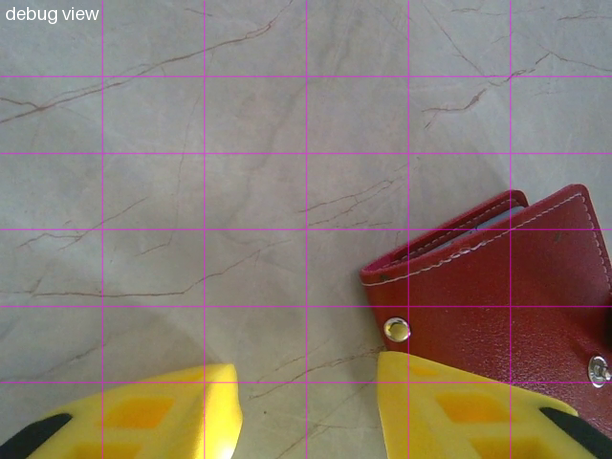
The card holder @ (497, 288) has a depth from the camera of 10.3 cm.
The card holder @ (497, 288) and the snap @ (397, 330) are 3.1 cm apart.
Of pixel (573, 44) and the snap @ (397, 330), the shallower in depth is the snap @ (397, 330).
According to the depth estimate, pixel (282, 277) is 9.9 cm from the camera.
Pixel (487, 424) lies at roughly 5.8 cm from the camera.
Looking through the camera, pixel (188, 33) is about 9.4 cm away.
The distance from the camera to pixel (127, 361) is 8.5 cm.
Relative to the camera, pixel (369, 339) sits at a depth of 10.7 cm.
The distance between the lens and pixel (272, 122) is 10.1 cm.
